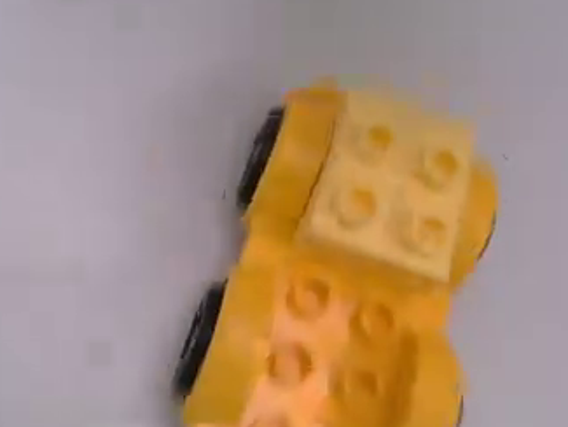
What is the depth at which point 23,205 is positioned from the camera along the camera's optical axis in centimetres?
16.5

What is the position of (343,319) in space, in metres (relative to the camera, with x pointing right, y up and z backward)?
(0.013, -0.024, -0.154)

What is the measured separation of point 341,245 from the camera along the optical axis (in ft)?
0.470

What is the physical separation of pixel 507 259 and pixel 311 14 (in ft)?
0.302

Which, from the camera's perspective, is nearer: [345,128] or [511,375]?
[345,128]

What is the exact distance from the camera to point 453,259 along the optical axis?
0.531 feet

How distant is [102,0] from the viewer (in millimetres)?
188

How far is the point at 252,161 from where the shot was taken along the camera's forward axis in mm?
173

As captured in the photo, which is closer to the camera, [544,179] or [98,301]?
[98,301]

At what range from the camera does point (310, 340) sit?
0.489ft

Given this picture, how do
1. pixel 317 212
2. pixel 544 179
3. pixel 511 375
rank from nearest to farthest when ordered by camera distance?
1. pixel 317 212
2. pixel 511 375
3. pixel 544 179

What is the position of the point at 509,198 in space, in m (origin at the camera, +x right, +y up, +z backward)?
(0.067, 0.004, -0.203)

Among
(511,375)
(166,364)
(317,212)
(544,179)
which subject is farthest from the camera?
(544,179)

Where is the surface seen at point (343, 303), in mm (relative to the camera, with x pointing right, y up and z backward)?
(13, -20, -155)

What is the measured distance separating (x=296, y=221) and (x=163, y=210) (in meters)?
0.038

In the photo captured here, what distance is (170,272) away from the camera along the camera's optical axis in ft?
0.557

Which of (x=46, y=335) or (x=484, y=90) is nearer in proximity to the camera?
(x=46, y=335)

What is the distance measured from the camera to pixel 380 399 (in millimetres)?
149

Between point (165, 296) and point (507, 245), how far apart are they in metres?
0.099

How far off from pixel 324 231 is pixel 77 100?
7.9 cm

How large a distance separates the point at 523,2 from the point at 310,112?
111 mm

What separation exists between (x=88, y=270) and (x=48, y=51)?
6.1cm

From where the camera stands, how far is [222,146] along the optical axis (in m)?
0.184
